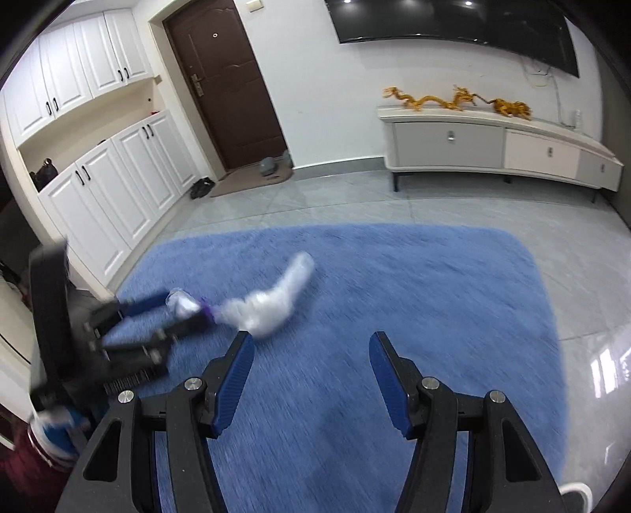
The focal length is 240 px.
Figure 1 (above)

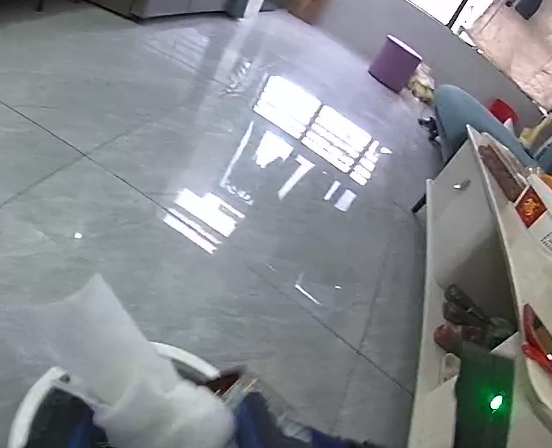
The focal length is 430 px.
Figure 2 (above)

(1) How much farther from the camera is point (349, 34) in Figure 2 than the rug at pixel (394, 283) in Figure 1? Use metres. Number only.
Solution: 3.356
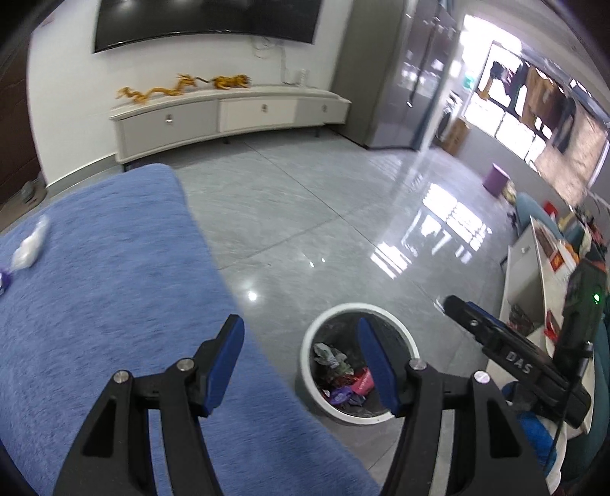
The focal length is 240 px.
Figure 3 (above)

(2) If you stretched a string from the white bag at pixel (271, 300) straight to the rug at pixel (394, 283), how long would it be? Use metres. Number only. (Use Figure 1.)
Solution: 0.099
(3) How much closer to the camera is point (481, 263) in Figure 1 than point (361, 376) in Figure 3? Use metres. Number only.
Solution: 0.333
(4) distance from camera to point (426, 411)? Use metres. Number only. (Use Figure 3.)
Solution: 0.051
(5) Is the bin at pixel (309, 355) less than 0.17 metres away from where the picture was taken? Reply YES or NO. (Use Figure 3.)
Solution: NO
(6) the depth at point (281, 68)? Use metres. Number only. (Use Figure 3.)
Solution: 1.385
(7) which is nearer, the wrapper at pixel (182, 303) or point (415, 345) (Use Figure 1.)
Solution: point (415, 345)
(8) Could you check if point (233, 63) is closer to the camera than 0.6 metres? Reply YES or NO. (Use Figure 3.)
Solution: NO
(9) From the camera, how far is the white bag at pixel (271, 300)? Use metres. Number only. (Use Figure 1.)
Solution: 0.178
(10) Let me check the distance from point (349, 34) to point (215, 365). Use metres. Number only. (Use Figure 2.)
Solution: 3.530
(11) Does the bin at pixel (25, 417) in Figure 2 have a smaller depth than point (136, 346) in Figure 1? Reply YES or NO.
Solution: NO
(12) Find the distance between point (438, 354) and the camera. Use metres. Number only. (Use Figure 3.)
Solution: 0.707
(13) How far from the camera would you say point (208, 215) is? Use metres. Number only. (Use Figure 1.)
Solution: 1.607
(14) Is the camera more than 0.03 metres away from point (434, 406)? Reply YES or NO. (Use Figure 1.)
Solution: YES
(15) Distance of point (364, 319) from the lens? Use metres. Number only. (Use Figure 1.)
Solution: 0.179
